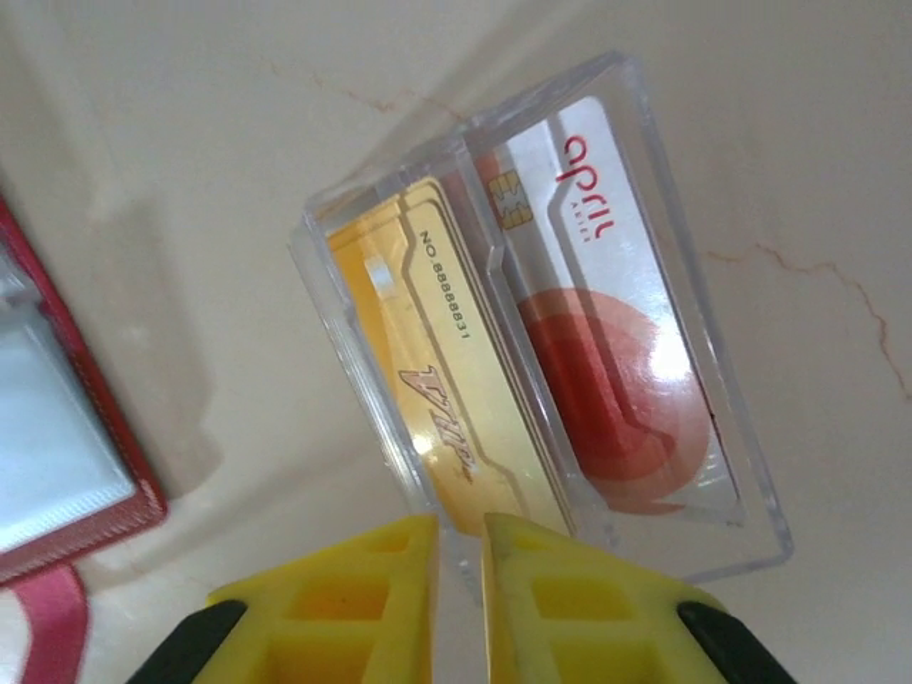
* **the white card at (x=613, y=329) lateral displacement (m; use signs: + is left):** -0.03
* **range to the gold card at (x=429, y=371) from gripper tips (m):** 0.05
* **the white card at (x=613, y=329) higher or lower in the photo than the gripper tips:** higher
